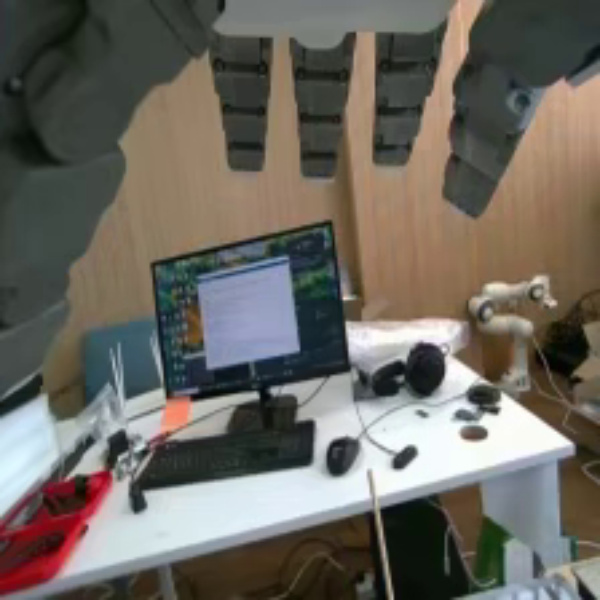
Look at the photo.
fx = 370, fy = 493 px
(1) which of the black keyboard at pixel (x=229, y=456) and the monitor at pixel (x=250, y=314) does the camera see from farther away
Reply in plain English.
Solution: Of the pair the black keyboard at pixel (x=229, y=456) and the monitor at pixel (x=250, y=314), the one farther out is the monitor.
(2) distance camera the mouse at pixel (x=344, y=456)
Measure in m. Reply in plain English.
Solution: The estimated depth of the mouse at pixel (x=344, y=456) from the camera is 0.791 meters.
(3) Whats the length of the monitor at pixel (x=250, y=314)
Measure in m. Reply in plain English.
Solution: The maximum extent of the monitor at pixel (x=250, y=314) is roughly 0.535 meters.
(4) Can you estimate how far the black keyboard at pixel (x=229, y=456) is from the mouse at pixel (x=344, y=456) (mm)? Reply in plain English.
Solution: Straight-line distance, the mouse at pixel (x=344, y=456) to the black keyboard at pixel (x=229, y=456): 299 millimeters.
